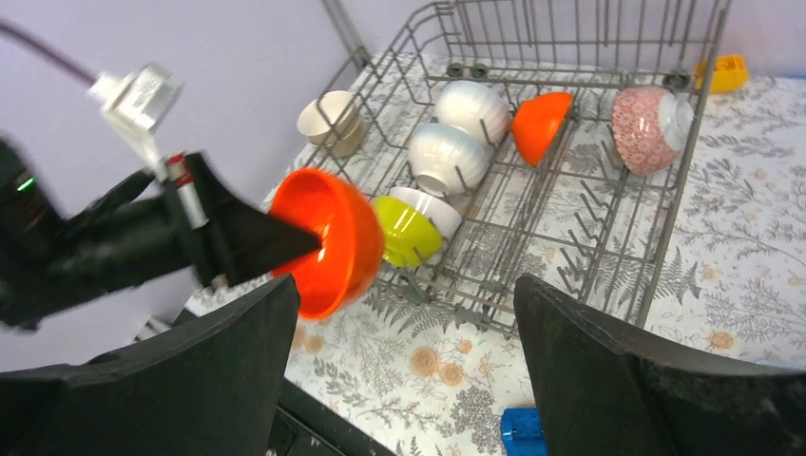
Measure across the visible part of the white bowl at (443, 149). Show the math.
Physical size ~ 11.0 cm
Edge pixels: (410, 144), (480, 179)
Apparent size = sqrt((480 - 410)**2 + (179 - 144)**2) = 78 px
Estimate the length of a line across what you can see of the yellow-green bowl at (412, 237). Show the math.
Physical size ~ 8.4 cm
Edge pixels: (404, 204), (416, 266)
Apparent size = sqrt((416 - 404)**2 + (266 - 204)**2) = 63 px
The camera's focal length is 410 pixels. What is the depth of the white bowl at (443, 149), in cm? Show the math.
Distance from the camera = focal length * physical size / apparent size = 410 * 11.0 / 78 = 57.8 cm
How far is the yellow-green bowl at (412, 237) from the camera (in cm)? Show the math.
Distance from the camera = focal length * physical size / apparent size = 410 * 8.4 / 63 = 54.7 cm
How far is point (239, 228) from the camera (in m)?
0.31
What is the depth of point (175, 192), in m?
0.27
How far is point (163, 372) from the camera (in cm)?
6.9
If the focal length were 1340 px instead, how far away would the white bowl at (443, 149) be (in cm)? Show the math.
Distance from the camera = focal length * physical size / apparent size = 1340 * 11.0 / 78 = 189.0 cm
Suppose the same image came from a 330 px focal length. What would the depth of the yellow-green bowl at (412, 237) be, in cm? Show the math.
Distance from the camera = focal length * physical size / apparent size = 330 * 8.4 / 63 = 44.0 cm
